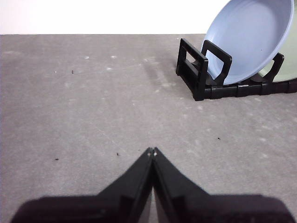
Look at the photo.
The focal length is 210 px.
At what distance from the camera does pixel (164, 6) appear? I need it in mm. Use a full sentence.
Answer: The range from the camera to pixel (164, 6) is 682 mm.
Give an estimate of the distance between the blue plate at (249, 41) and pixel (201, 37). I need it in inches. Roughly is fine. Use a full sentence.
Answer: The actual distance between the blue plate at (249, 41) and pixel (201, 37) is close to 13 in.
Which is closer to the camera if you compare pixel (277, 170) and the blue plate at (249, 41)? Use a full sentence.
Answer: Between pixel (277, 170) and the blue plate at (249, 41), the one more in the foreground is pixel (277, 170).
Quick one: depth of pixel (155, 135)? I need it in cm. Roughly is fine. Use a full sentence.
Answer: The depth of pixel (155, 135) is 30 cm.
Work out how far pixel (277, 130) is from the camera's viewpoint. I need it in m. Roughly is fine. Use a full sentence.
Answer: The depth of pixel (277, 130) is 0.33 m.
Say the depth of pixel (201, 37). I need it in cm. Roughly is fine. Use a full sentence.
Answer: The camera sees pixel (201, 37) at a depth of 72 cm.
